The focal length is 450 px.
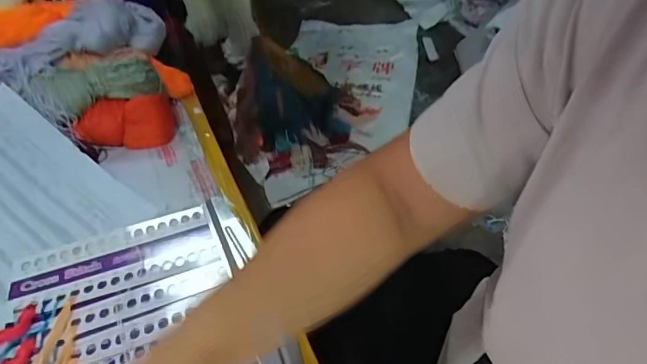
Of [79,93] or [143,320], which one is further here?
[79,93]

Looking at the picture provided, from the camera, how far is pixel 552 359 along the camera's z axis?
263 mm

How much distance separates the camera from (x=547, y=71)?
0.811ft

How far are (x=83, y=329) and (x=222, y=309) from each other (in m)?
0.214

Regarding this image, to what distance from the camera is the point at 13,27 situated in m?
0.639

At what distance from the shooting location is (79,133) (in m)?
0.594

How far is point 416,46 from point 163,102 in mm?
1264

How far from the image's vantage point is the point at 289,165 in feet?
4.708

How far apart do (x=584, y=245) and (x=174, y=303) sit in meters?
0.369

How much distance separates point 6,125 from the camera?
0.568 metres

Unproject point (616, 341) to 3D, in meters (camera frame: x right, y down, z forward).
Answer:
(0.142, 0.077, 0.217)

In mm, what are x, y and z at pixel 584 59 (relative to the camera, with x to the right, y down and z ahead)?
(133, -63, 229)

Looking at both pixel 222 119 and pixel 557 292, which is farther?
pixel 222 119

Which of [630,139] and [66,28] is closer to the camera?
[630,139]

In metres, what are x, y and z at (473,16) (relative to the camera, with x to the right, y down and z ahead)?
(0.602, -0.666, 1.802)

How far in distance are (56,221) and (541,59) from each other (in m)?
0.538

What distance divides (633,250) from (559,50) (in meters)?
0.108

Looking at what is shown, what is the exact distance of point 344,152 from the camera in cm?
141.8

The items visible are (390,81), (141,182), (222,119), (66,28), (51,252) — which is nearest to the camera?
(51,252)

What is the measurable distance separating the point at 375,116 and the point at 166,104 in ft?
3.038

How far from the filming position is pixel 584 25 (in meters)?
0.226

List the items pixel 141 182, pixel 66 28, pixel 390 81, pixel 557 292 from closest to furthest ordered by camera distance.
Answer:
pixel 557 292 < pixel 141 182 < pixel 66 28 < pixel 390 81

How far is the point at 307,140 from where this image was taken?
54.05 inches
